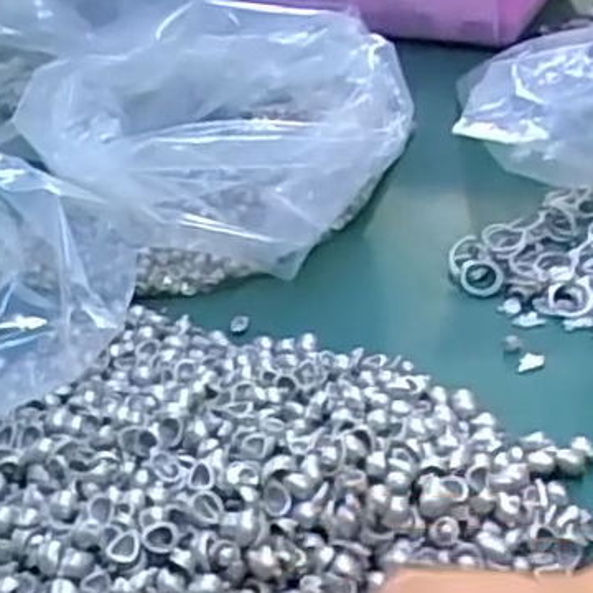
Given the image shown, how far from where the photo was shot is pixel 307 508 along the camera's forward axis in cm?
34.7

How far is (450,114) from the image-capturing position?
0.629m

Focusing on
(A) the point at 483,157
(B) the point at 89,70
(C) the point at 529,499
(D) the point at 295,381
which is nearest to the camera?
(C) the point at 529,499

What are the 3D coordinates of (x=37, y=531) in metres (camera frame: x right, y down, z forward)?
(-0.089, 0.080, 0.320)

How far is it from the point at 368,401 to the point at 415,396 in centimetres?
3.0

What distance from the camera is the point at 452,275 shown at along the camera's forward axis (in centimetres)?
49.9

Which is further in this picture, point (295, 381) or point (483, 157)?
point (483, 157)

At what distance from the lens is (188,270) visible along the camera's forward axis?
0.505 m

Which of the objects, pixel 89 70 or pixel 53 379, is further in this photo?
pixel 89 70

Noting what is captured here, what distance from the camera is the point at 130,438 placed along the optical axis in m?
0.366

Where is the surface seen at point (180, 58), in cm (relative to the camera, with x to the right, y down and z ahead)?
(-7.0, -14.3, 55.7)

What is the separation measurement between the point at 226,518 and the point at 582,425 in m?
0.157

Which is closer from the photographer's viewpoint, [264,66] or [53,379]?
[53,379]

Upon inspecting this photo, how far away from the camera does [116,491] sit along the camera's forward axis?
1.128 ft

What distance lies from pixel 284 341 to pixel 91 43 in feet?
1.010

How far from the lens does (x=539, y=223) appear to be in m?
0.517

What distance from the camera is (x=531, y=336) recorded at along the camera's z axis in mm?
455

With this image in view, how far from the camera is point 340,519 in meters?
0.345

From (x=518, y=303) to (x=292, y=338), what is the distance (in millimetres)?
112

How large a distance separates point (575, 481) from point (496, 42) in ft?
1.390

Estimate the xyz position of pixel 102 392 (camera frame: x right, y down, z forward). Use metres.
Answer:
(-0.085, 0.042, 0.412)

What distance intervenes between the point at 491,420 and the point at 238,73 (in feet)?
0.949

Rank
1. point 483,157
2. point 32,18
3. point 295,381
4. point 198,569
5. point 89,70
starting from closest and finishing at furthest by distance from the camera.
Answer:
point 198,569
point 295,381
point 89,70
point 483,157
point 32,18
